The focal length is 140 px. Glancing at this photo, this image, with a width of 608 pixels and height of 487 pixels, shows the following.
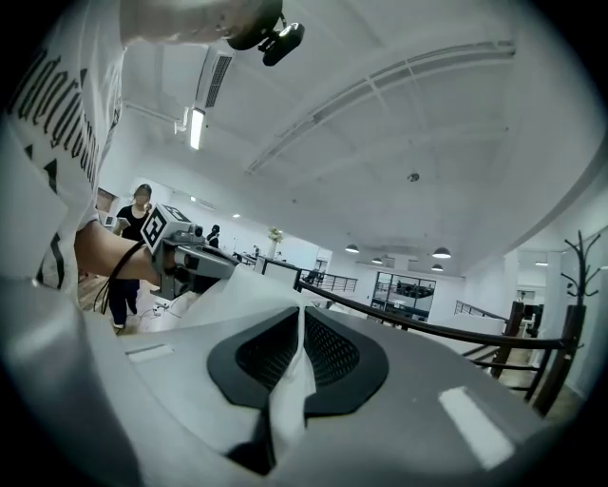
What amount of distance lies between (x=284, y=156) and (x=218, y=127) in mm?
1616

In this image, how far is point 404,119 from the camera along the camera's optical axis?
5.157 ft

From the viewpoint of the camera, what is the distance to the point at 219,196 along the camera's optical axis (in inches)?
143.85

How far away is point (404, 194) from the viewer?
11.112ft

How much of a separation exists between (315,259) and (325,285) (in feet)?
4.59

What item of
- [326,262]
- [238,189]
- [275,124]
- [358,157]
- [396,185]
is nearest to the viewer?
[275,124]

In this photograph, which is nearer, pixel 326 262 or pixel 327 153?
pixel 327 153

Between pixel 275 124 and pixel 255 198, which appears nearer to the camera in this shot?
pixel 275 124

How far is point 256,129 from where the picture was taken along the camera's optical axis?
7.603 feet

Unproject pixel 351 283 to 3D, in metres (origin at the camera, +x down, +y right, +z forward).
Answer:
(2.339, 2.359, 6.921)

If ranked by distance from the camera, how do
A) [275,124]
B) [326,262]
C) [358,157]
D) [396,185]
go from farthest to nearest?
1. [326,262]
2. [396,185]
3. [358,157]
4. [275,124]

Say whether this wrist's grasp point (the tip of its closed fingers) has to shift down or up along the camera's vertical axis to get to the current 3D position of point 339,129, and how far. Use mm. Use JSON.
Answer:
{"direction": "up", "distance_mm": 1995}

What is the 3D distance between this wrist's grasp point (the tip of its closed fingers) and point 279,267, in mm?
1375

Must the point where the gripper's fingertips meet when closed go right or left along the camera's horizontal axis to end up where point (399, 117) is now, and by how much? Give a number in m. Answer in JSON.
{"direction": "right", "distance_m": 1.465}

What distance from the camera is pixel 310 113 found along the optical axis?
1739 millimetres

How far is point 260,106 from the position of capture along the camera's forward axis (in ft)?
5.83

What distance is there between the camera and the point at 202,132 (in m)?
2.38

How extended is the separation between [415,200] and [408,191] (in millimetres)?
448

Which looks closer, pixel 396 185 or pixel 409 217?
pixel 396 185

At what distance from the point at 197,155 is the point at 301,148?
9.256ft

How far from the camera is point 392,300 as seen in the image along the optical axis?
6.83 metres

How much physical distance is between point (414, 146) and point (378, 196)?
1.98m

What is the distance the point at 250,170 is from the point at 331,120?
257.8 cm

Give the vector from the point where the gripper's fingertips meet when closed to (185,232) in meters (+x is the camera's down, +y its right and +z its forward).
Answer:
(-0.062, -0.205, 0.108)

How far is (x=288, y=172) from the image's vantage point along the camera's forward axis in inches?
153.44

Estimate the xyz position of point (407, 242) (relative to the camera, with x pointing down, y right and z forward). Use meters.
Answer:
(0.202, 4.796, 5.906)

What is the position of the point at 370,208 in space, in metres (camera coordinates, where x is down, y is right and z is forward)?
(-0.997, 2.288, 4.649)
